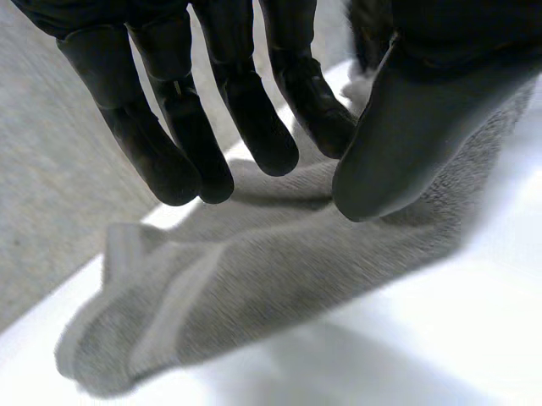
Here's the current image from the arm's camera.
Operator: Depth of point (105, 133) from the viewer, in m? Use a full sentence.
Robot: Seen from the camera, point (105, 133) lies at a depth of 0.61 m.
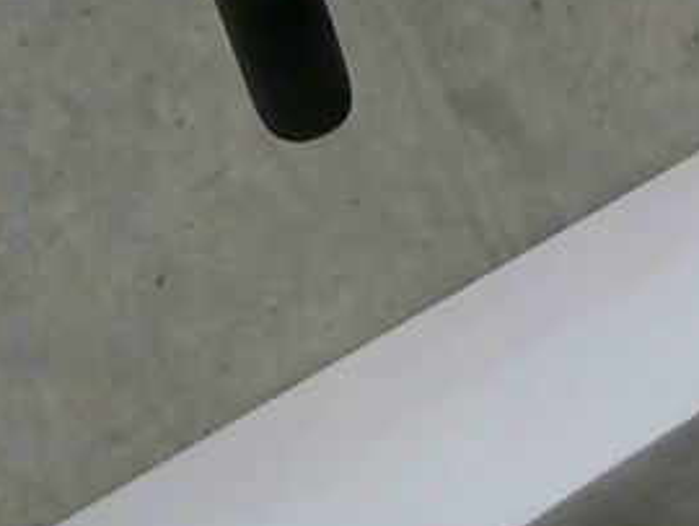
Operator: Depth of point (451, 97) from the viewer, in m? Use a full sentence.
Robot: Seen from the camera, point (451, 97) lies at a depth of 0.69 m.
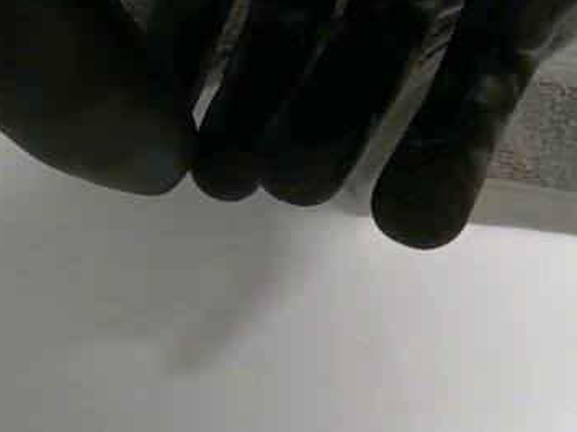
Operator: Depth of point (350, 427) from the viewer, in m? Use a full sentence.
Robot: Seen from the camera, point (350, 427) lies at a depth of 0.21 m.
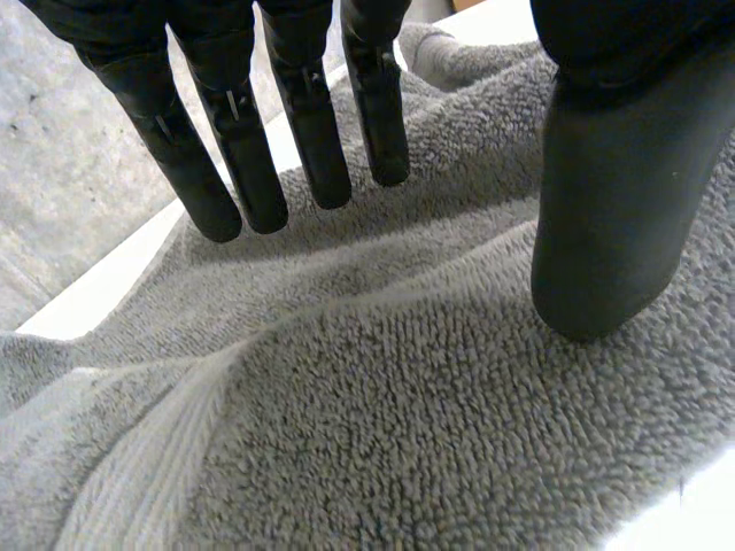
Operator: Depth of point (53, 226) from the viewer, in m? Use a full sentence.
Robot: Seen from the camera, point (53, 226) lies at a depth of 0.48 m.
